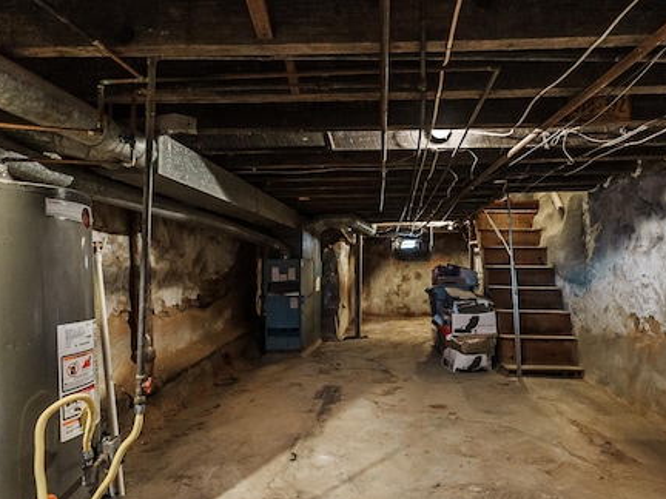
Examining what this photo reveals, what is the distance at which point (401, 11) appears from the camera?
4.17 ft

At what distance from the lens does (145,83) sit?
1.79 metres

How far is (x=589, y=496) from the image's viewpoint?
1766 mm

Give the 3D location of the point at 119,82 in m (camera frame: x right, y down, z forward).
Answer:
(-0.79, -0.63, 1.67)

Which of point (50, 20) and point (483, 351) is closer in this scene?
point (50, 20)

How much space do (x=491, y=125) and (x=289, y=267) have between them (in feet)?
11.5

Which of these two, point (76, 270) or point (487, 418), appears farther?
point (487, 418)

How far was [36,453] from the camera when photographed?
1.21m

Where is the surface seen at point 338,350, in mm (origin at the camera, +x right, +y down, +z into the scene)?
(108, 1344, 5407)

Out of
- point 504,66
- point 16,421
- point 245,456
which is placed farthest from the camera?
point 245,456

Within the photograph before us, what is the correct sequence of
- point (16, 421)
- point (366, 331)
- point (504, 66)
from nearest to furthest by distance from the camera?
point (16, 421)
point (504, 66)
point (366, 331)

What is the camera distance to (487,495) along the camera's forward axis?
184 centimetres

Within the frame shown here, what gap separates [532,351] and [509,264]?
112cm

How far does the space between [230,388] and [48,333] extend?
8.88ft

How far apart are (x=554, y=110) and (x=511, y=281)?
9.88ft

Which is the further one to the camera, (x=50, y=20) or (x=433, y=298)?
(x=433, y=298)

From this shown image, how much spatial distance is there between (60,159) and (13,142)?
0.17 m

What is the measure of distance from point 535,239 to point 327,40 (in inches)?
175

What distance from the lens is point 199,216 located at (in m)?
3.39

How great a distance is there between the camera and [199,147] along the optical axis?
8.27 ft

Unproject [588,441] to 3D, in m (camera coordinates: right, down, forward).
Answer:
(1.61, 1.21, 2.35)

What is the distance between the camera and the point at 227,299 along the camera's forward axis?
4814 millimetres

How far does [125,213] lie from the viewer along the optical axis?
3044 millimetres
